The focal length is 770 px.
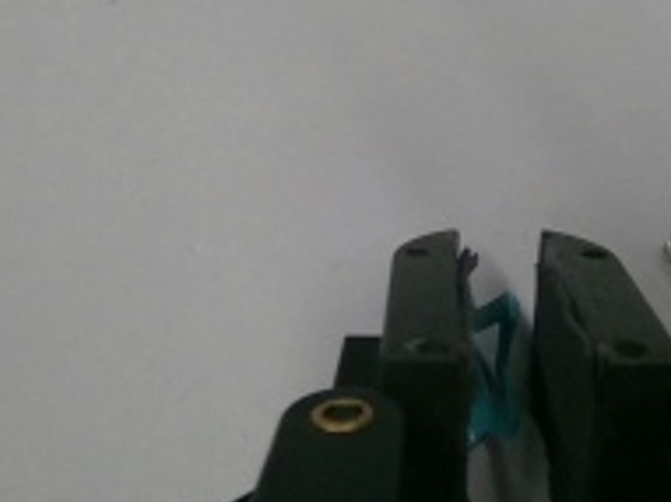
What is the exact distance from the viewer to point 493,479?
10.2 cm

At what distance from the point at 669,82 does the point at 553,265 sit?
0.060 meters

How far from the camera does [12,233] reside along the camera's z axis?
13.0 centimetres

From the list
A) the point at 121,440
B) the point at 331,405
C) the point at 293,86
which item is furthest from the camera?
the point at 293,86

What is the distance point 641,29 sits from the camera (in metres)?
0.131

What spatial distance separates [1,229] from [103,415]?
3.8 centimetres

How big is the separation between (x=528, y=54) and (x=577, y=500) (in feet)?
0.278

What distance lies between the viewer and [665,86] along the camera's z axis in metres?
0.125

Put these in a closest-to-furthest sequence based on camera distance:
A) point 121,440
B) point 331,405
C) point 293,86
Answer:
point 331,405 → point 121,440 → point 293,86

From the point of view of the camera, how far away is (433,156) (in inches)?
4.94

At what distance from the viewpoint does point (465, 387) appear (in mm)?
70

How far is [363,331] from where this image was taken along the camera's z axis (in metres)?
0.114

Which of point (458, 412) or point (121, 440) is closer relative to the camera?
point (458, 412)

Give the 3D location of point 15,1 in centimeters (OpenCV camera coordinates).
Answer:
(-6.1, -4.8, 15.2)

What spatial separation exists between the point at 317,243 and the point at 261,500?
0.067 metres

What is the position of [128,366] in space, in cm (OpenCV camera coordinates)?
(-3.0, 1.7, 11.7)

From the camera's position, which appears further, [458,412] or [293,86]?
[293,86]

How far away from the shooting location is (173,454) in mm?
111

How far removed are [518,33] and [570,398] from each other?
0.081 metres

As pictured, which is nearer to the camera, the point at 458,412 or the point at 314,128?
the point at 458,412

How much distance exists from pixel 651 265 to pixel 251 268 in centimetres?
6.2

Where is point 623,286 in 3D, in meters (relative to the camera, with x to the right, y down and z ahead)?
(0.031, 0.004, 0.079)

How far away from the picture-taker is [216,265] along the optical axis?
12.2 cm
